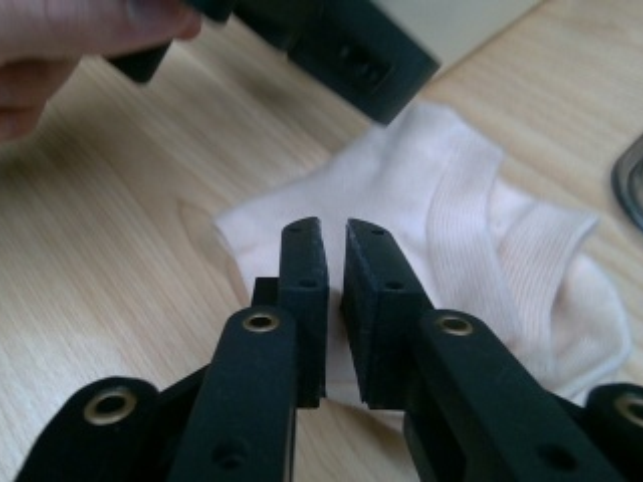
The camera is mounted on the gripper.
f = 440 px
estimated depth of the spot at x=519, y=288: 0.106 metres
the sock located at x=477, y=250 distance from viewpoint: 0.104 metres
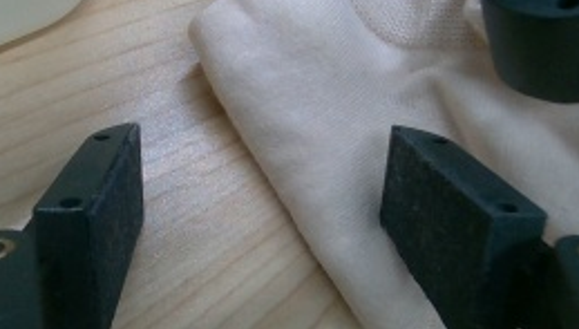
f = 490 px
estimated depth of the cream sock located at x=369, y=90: 0.103 metres
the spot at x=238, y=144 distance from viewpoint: 0.119 metres
